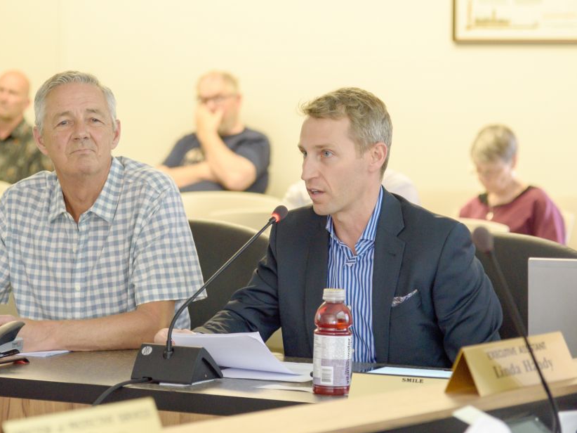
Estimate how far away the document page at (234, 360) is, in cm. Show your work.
Edge pixels: (173, 334), (311, 379)
Actual size across the view ≈ 27.1 cm
Size in the image = √((311 − 173)² + (379 − 334)²) = 145 px
Focal length ≈ 1890 px
Distance from the camera = focal length × actual size ÷ size in the image = 1890 × 27.1 ÷ 145 = 353.2 cm
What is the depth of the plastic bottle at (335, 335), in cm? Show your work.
Edge pixels: (334, 288), (332, 396)
Actual size across the view ≈ 19.2 cm
Size in the image = √((334 − 332)² + (396 − 288)²) = 108 px
Distance from the camera = focal length × actual size ÷ size in the image = 1890 × 19.2 ÷ 108 = 336.0 cm
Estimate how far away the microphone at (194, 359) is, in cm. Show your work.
Edge pixels: (287, 214), (131, 375)
Actual size across the view ≈ 41.1 cm
Size in the image = √((287 − 131)² + (375 − 214)²) = 224 px
Distance from the camera = focal length × actual size ÷ size in the image = 1890 × 41.1 ÷ 224 = 346.8 cm
